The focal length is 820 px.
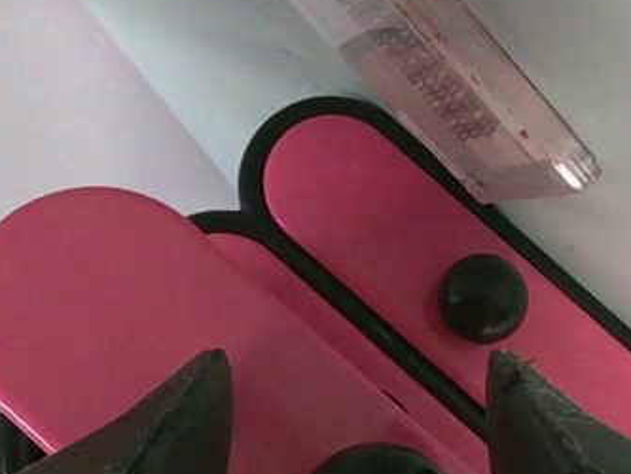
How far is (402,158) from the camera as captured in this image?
29.6 cm

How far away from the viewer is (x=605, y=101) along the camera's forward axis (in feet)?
0.642

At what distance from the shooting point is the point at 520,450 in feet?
0.348

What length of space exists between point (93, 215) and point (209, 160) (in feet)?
1.570

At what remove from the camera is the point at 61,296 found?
15.1 cm

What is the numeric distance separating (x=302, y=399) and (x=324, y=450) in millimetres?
11

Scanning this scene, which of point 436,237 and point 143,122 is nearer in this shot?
point 436,237

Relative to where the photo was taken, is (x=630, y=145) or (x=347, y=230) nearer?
(x=630, y=145)

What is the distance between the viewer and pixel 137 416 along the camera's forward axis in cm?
10.6

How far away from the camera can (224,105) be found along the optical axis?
0.465 metres

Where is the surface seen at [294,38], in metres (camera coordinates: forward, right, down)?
(0.311, -0.007, -0.074)

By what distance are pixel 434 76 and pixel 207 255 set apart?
112 mm

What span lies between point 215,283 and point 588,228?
0.472ft

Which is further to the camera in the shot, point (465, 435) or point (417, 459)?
point (465, 435)

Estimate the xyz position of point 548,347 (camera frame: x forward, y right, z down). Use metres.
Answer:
(0.286, 0.084, 0.040)

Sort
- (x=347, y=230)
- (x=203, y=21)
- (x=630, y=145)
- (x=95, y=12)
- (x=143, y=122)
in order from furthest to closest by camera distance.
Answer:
(x=143, y=122)
(x=95, y=12)
(x=203, y=21)
(x=347, y=230)
(x=630, y=145)

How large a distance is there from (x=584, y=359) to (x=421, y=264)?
0.068m

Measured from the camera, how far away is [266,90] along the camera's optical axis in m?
0.389

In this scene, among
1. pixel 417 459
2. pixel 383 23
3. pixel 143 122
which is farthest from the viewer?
pixel 143 122

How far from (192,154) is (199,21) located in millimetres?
249

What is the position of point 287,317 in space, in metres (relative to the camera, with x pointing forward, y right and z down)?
(0.160, -0.005, 0.016)

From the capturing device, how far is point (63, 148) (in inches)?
22.02

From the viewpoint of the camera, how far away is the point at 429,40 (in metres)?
0.231
